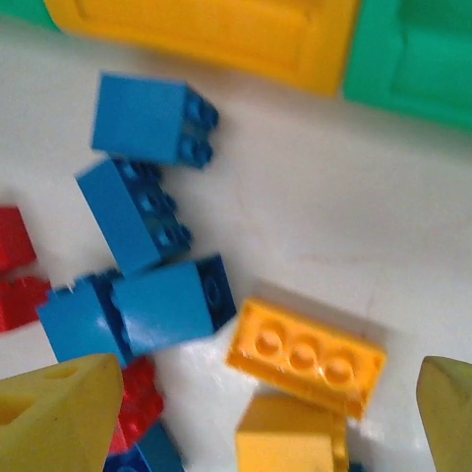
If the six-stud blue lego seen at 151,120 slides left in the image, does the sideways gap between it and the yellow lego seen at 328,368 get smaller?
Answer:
no
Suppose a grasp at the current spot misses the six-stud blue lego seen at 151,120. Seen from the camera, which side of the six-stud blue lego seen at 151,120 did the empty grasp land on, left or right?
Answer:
right
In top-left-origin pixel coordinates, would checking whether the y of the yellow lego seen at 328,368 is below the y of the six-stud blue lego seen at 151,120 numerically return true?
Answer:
no
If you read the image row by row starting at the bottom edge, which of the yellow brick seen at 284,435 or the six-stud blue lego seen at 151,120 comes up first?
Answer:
the yellow brick
